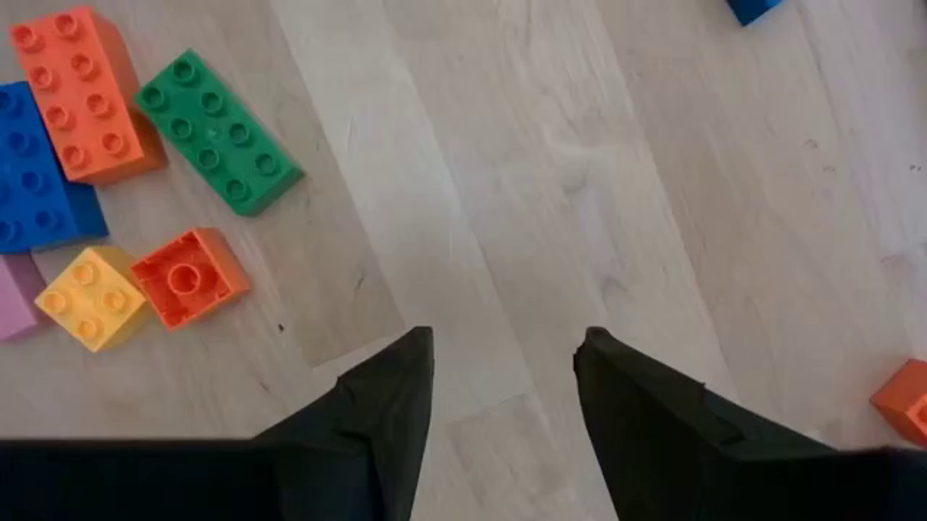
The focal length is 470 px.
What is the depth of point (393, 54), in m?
0.215
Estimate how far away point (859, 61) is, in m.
0.231
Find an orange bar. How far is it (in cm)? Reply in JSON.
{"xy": [77, 96], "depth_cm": 18.7}
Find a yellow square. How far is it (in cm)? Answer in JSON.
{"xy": [91, 295], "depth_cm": 19.1}
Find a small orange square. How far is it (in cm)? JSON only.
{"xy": [189, 275], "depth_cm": 19.4}
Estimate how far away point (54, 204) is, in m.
0.189
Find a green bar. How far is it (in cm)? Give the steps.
Position in the image: (219, 133)
Endpoints: (190, 161), (247, 110)
Size in pixels = √((247 - 190)² + (161 - 110)²) = 76 px
True size ≈ 3.2 cm
Distance = focal length × true size / size in pixels = 470 × 3.2 / 76 = 19.8 cm
